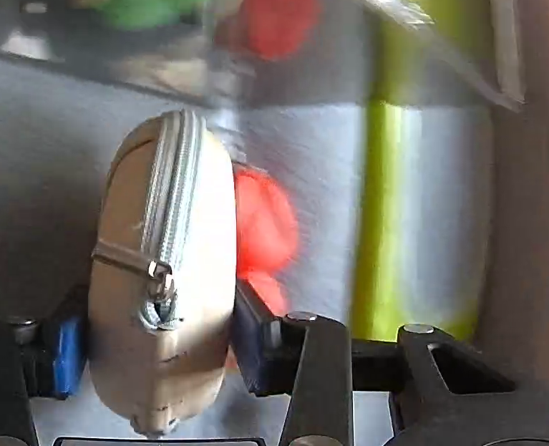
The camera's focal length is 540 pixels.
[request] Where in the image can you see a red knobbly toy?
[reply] 265,230
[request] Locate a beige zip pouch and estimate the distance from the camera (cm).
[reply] 163,250, 11 cm
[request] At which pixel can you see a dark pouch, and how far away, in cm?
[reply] I can't tell, because I don't see any dark pouch.
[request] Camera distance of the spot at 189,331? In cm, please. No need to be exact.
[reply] 11 cm.
